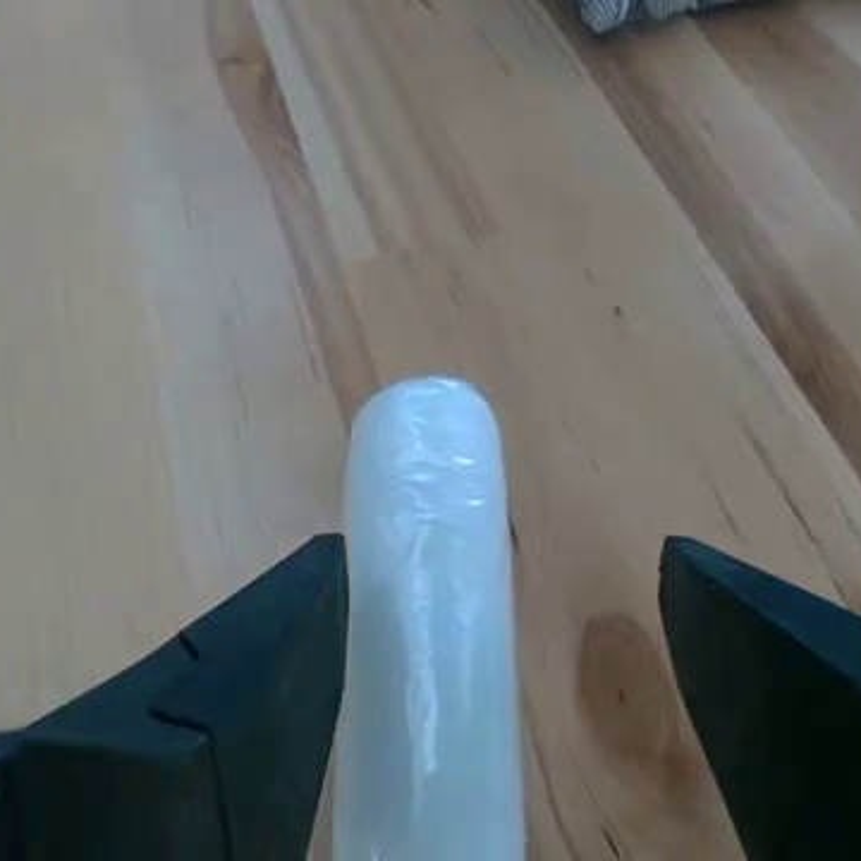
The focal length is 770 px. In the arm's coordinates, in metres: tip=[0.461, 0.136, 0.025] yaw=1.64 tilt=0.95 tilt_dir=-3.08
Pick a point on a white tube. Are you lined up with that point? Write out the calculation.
White tube: pixel (429, 634)
Where the gripper would land if lowered straight down: (506, 590)
Error right in the picture ≈ -0.012 m
Error up in the picture ≈ -0.007 m
Picture right, in the arm's axes = (cos(yaw), sin(yaw)) = (cos(1.64), sin(1.64)) = (-0.069, 0.998)
Picture up, in the arm's axes = (-sin(yaw), cos(yaw)) = (-0.998, -0.069)
Move = error right * picture right + error up * picture up = -0.012 * (-0.069, 0.998) + (-0.007) * (-0.998, -0.069) = (0.008, -0.011) m
New position = tip + move = (0.461, 0.136) + (0.008, -0.011) = (0.469, 0.125) m
Distance to move = sqrt(0.008^2 + (-0.011)^2) = 0.014 m
Lined up (within 0.02 m)? 0.014 < 0.02, so yes
